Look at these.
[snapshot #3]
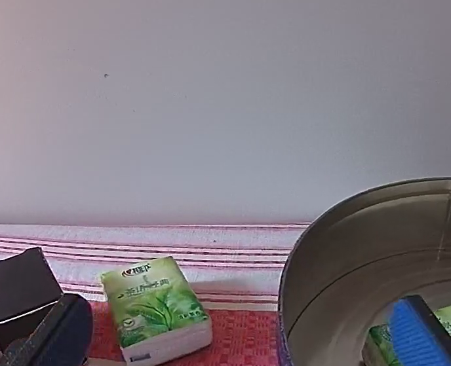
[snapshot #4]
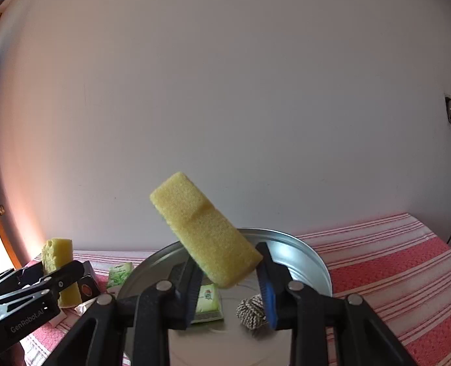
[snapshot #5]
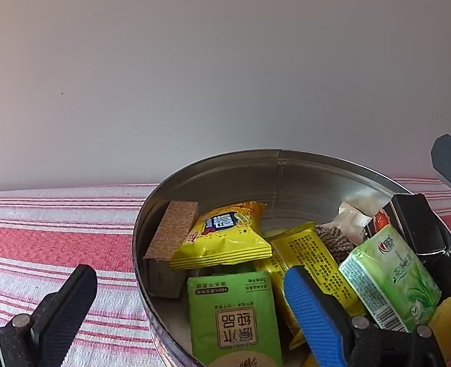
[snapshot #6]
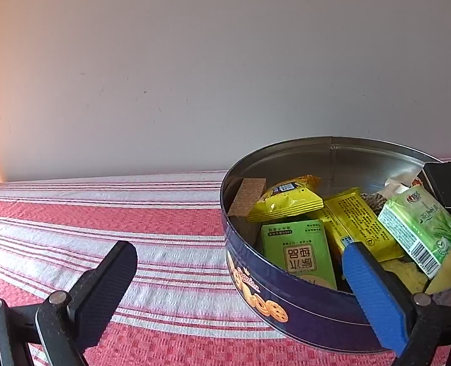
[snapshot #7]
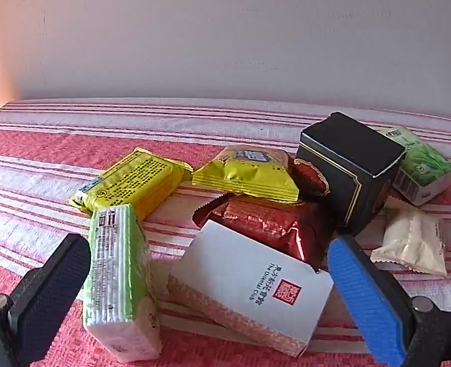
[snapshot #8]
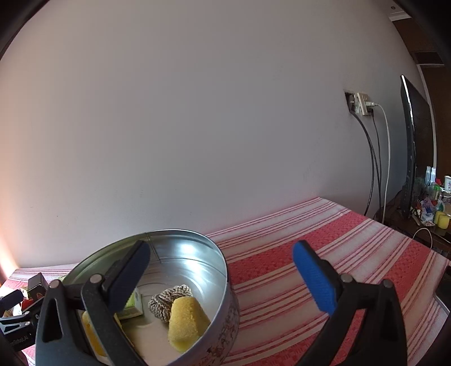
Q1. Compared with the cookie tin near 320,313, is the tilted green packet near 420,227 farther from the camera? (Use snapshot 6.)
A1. Yes.

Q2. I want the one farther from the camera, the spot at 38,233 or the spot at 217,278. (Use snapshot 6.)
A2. spot at 38,233

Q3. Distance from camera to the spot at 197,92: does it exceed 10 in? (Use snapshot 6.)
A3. Yes.

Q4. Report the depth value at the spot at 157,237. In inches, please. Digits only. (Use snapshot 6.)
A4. 11.2

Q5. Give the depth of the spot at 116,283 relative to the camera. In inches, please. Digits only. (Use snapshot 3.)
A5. 10.0

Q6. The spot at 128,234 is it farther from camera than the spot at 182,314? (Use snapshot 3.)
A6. Yes.

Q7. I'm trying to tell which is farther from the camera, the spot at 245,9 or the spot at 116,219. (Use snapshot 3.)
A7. spot at 116,219

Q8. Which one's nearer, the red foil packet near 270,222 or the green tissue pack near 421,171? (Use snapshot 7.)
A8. red foil packet

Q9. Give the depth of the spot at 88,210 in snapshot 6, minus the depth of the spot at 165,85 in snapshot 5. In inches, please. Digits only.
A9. 2.0

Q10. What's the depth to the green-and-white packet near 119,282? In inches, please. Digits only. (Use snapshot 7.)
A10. 4.8

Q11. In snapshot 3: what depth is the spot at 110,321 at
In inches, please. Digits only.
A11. 10.2

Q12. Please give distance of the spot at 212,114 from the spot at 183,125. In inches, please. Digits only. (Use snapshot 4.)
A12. 2.3

